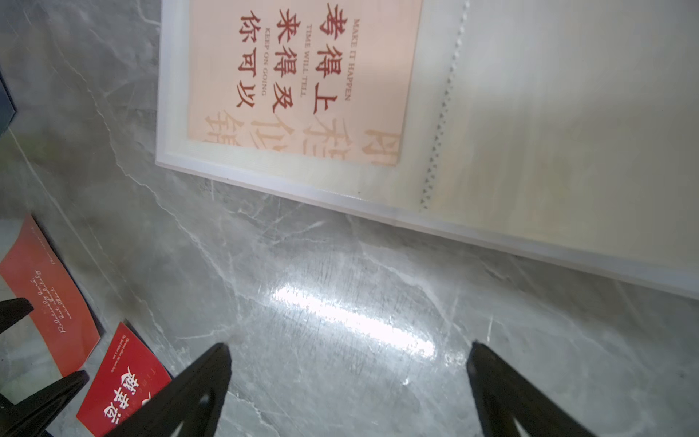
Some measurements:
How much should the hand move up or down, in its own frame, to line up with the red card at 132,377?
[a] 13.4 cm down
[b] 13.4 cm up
a
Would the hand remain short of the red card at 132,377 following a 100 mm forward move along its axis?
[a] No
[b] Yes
a
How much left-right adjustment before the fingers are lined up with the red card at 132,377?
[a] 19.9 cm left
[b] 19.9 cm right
a
